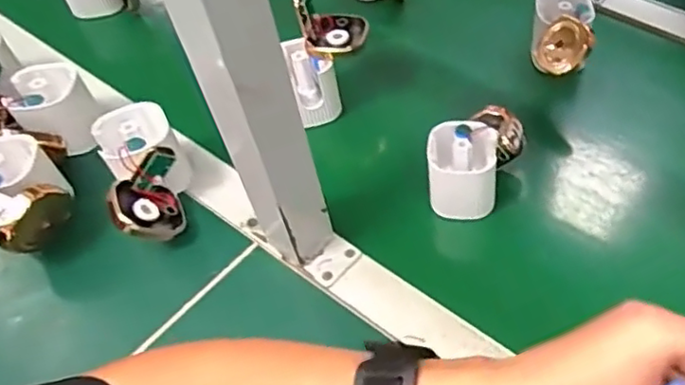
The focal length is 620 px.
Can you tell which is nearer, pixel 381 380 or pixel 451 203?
pixel 381 380

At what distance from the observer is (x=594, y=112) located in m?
0.573

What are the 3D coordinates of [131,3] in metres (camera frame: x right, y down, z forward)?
(-0.231, -0.215, 0.749)

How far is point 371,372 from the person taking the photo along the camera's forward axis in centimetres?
32.5

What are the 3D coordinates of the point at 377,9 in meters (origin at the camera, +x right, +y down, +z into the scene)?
(0.044, -0.217, 0.730)

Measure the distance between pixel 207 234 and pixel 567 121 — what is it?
0.345 metres

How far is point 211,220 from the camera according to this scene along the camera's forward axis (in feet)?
1.798

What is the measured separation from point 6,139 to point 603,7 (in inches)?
23.38

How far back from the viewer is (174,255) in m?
0.540

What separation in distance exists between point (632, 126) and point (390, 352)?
0.369 metres

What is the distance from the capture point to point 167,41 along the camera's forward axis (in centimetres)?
81.2

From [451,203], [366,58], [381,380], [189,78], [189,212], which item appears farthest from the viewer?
[189,78]

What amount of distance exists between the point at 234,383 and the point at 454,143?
0.774 feet

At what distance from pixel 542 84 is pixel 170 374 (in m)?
0.435

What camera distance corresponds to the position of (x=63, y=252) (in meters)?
0.541

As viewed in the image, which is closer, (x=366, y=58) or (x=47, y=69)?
(x=47, y=69)

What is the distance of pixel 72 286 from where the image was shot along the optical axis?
0.561 m

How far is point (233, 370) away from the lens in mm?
369

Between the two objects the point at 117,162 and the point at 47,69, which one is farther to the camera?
the point at 47,69

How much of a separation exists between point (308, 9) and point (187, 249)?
0.755 feet

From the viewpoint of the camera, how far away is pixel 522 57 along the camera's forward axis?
25.56 inches

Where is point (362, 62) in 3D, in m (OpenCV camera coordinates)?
(0.025, -0.144, 0.685)

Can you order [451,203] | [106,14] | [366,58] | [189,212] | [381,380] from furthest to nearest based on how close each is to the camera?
[106,14] → [366,58] → [189,212] → [451,203] → [381,380]
